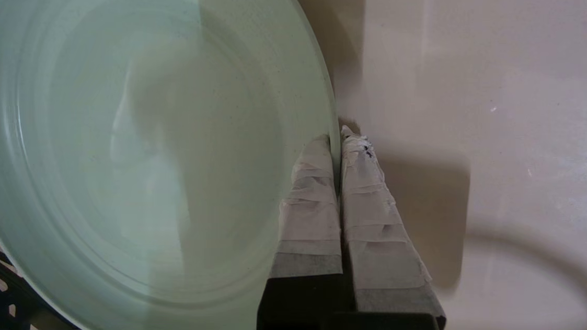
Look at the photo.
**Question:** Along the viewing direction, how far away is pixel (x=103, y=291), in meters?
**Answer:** About 0.214 m

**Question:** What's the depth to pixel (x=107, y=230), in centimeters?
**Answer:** About 22.1 cm

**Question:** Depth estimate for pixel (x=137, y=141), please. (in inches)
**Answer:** About 8.4 in

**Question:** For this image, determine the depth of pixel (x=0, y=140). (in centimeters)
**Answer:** About 20.3 cm

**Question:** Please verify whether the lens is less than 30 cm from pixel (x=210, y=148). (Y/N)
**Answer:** Y

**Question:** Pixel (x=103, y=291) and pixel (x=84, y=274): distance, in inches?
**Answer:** About 0.6 in

